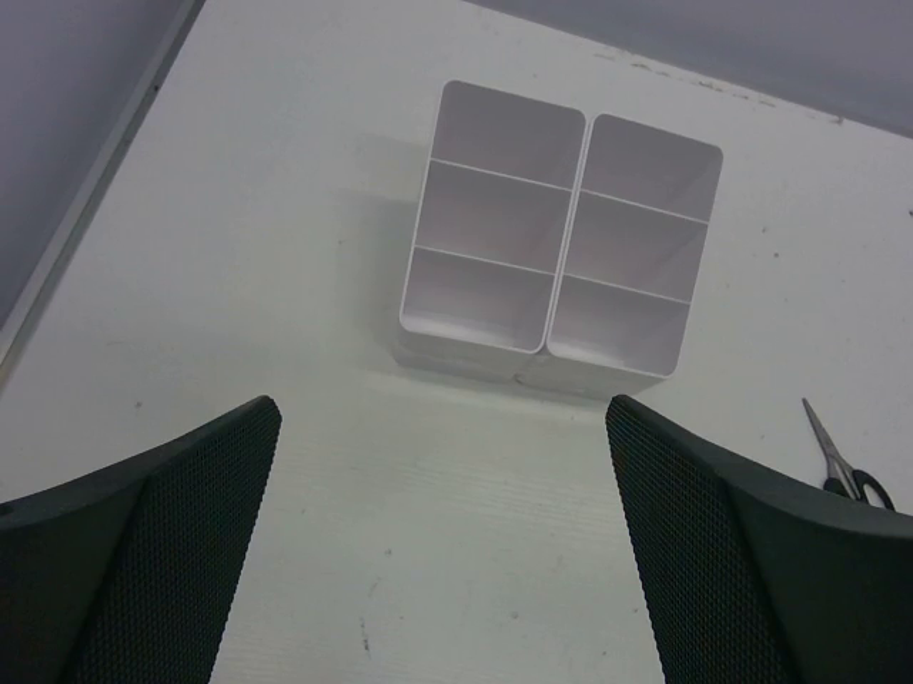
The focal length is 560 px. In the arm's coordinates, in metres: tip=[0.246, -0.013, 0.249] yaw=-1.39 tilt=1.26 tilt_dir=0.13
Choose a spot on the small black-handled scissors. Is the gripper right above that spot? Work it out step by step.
Small black-handled scissors: at (845, 480)
Where the gripper would land: (385, 527)
Error right in the image ≈ 0.365 m
Error up in the image ≈ 0.041 m
Image right, in the arm's axes = (cos(yaw), sin(yaw)) = (cos(-1.39), sin(-1.39)) = (0.180, -0.984)
Image up, in the arm's axes = (-sin(yaw), cos(yaw)) = (0.984, 0.180)
Move = error right × image right + error up × image up = 0.365 × (0.180, -0.984) + 0.041 × (0.984, 0.180) = (0.106, -0.352) m
New position = tip + move = (0.246, -0.013) + (0.106, -0.352) = (0.352, -0.365) m
Distance to move = √(0.106² + (-0.352)²) = 0.368 m
Lined up (within 0.02 m)? 0.368 ≥ 0.02, so no
